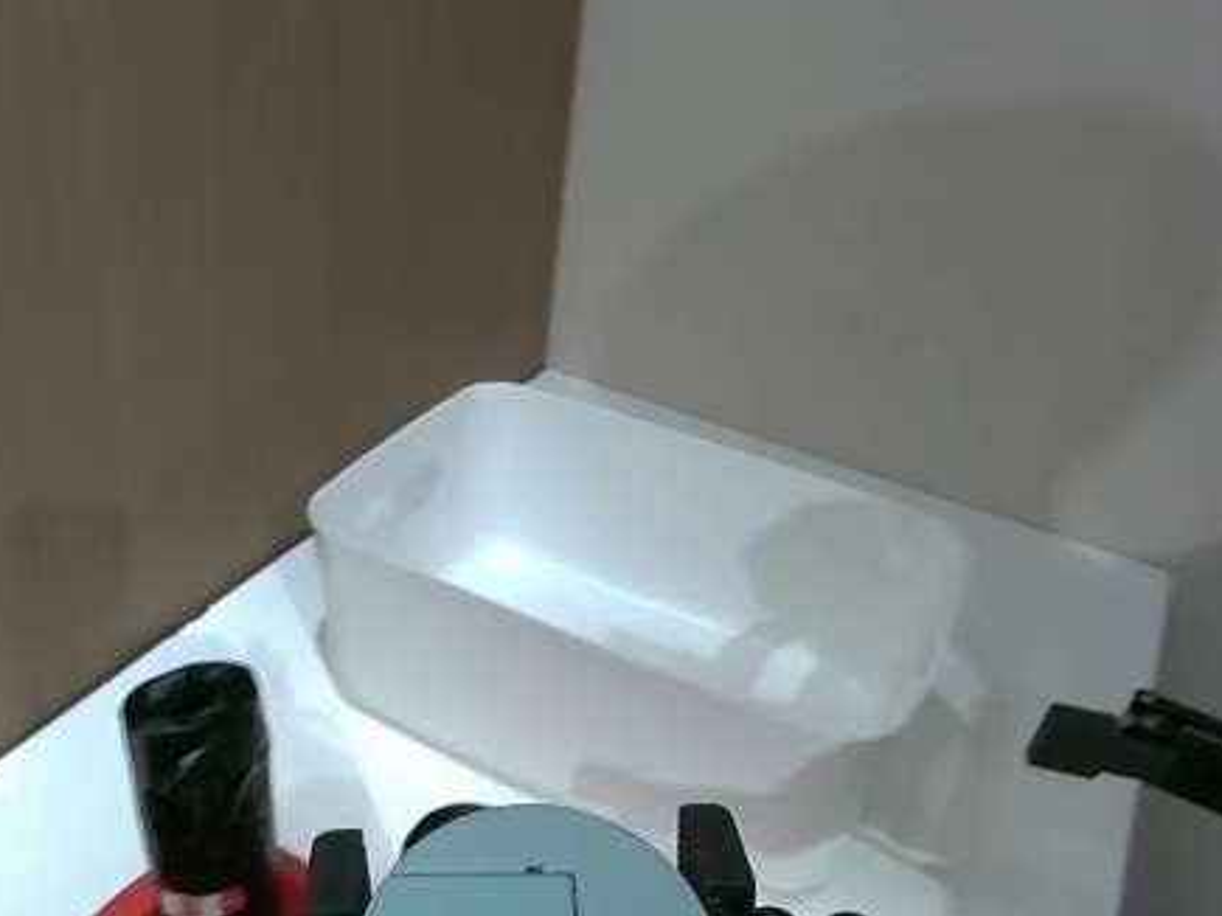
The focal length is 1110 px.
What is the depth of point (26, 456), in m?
0.512
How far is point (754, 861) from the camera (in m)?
0.493
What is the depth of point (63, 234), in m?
0.486
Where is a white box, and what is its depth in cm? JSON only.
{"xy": [639, 619], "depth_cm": 67.9}
